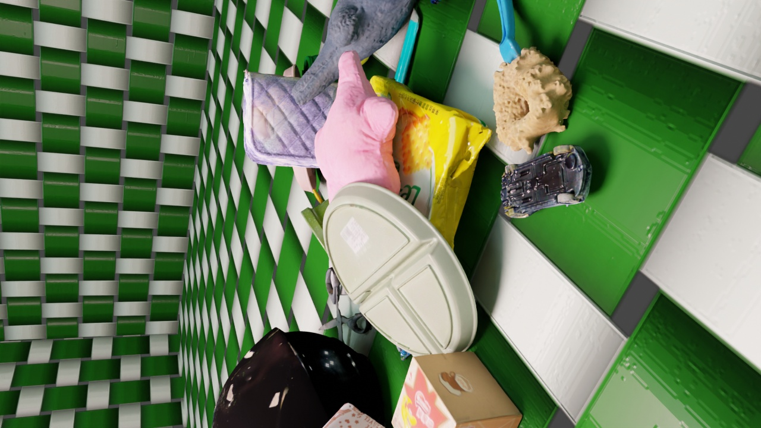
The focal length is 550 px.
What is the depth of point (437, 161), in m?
0.617
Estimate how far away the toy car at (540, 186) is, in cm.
47.5
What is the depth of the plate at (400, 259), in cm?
61.5
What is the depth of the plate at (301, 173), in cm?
97.8
